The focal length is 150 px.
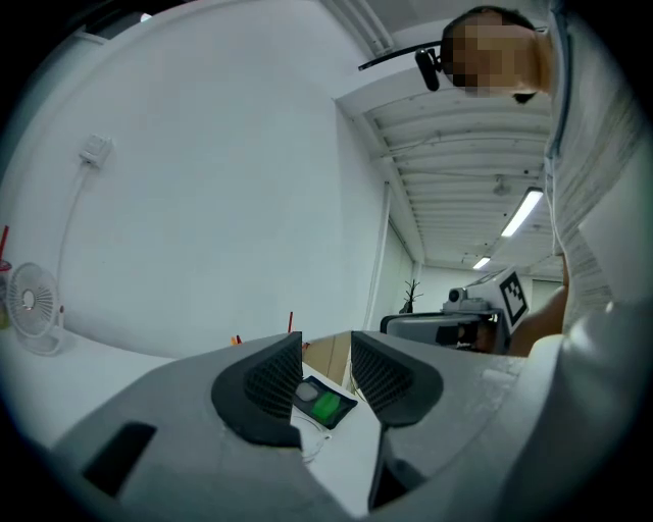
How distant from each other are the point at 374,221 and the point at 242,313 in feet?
4.719

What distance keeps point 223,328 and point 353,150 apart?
1.476 metres

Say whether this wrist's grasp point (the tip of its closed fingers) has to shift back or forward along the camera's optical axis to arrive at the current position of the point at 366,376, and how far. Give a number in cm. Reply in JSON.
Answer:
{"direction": "back", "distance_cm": 3.4}

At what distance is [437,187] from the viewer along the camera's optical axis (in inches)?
71.44

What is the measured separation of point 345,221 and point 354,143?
29.14 inches

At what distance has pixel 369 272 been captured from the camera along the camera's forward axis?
4.975 feet

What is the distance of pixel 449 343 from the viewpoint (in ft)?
0.384

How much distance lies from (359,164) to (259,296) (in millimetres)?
1303

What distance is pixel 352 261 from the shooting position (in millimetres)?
1212

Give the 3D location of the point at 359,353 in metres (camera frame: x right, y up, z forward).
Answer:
(0.019, -0.057, 0.082)

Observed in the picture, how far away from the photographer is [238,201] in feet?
1.674

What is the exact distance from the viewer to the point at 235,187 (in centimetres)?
49.3

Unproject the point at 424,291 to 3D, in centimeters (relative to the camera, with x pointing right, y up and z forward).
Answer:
(332.9, -117.5, 469.6)

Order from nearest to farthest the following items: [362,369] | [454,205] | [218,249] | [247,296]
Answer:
[362,369] → [218,249] → [247,296] → [454,205]

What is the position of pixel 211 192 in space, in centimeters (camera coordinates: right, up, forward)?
(-39.5, 22.1, 43.2)

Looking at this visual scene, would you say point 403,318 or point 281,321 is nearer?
point 403,318

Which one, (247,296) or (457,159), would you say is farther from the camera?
(457,159)

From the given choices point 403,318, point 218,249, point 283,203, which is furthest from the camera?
point 283,203

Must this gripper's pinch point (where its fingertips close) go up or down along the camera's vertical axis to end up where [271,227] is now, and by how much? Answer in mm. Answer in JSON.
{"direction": "up", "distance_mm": 178}

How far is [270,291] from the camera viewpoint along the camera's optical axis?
2.130 feet

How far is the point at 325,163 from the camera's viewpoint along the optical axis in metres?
0.882

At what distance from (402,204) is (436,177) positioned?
2.034 feet

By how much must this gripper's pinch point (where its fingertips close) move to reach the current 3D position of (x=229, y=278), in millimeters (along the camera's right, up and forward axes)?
(-367, -27, 395)

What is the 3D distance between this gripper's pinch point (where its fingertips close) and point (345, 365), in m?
1.464

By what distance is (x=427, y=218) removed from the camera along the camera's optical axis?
2.658m

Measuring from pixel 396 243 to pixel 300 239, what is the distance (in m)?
2.606
